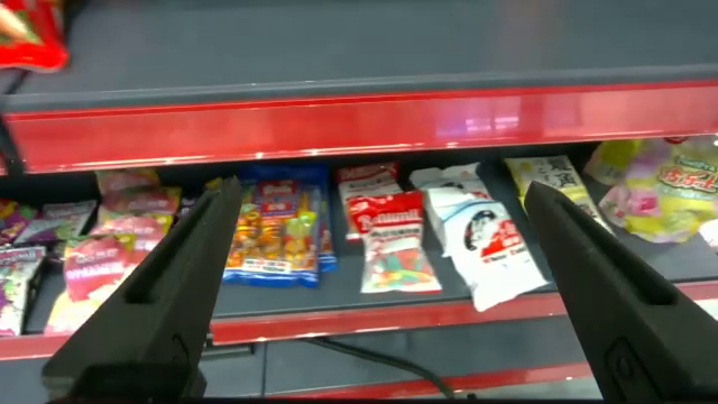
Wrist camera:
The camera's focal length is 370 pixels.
(1) For this photo, is pixel (516, 358) or pixel (318, 264) closer to the camera?
Solution: Pixel (318, 264)
(2) If I'm looking through this camera, how far away is pixel (349, 348), in centimeters?
Solution: 85.4 cm
(3) Pixel (489, 297) or pixel (468, 24): which one is farther away from the camera?
Solution: Pixel (489, 297)
(4) Distance of pixel (109, 36) from the lens, in centimeters?
Solution: 27.7 cm
(5) Depth estimate for pixel (176, 46), please. I need it in centimeters.
Solution: 26.6 cm
(6) What is the Euclidean distance between pixel (468, 24) and pixel (176, 46), in centimeters?
Solution: 21.8 cm
